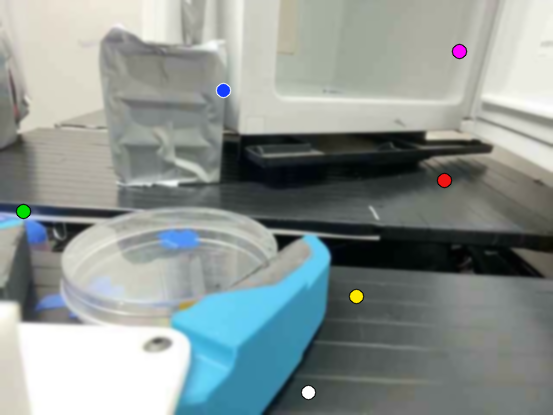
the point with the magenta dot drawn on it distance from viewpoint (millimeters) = 466
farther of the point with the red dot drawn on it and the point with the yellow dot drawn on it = point with the red dot drawn on it
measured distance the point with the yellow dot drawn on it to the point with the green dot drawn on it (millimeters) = 245
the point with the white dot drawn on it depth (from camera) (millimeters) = 125
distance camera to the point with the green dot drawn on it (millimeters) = 275
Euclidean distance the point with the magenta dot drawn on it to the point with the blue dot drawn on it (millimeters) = 322
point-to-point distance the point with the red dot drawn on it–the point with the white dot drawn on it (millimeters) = 325
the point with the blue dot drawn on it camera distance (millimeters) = 312
